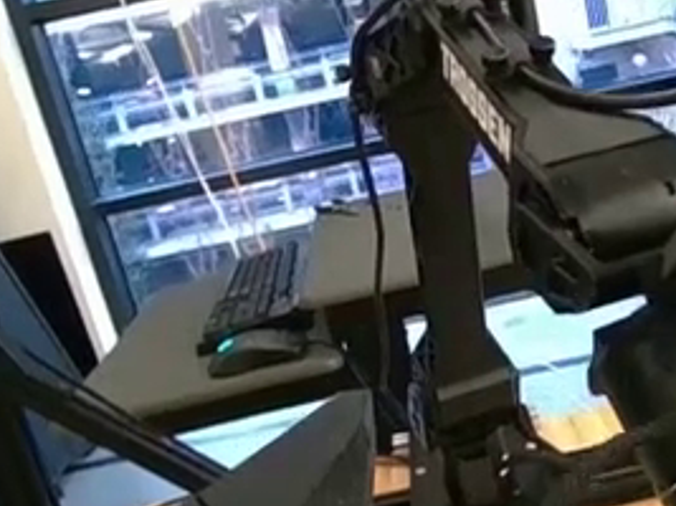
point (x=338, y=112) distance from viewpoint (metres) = 3.63
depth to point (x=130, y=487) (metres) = 2.83
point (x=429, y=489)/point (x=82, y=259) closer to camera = point (x=429, y=489)
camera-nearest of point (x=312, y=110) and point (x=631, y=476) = point (x=631, y=476)
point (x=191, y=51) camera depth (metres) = 3.66
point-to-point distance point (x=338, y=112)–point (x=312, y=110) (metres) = 0.11
